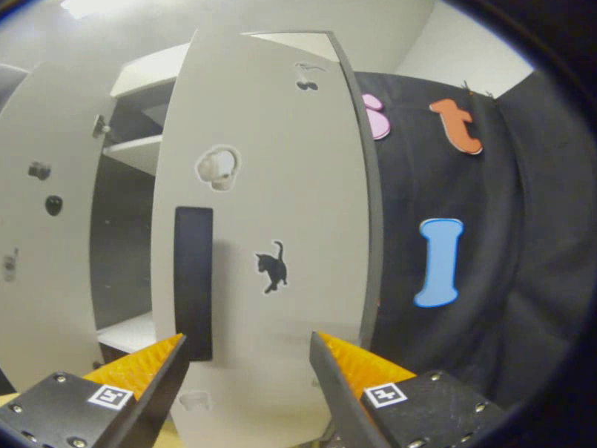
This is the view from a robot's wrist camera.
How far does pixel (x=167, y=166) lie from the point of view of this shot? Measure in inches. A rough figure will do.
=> Estimated at 8 inches.
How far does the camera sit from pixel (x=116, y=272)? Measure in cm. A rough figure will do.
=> The camera is 41 centimeters from pixel (x=116, y=272).
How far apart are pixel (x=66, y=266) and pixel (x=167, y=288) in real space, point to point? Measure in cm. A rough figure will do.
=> It comes to 28 centimeters.
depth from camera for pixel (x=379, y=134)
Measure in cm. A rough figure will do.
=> Depth: 72 centimeters.
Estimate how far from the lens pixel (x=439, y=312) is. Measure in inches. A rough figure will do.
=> Pixel (x=439, y=312) sits about 25 inches away.
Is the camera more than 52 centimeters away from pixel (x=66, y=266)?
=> No
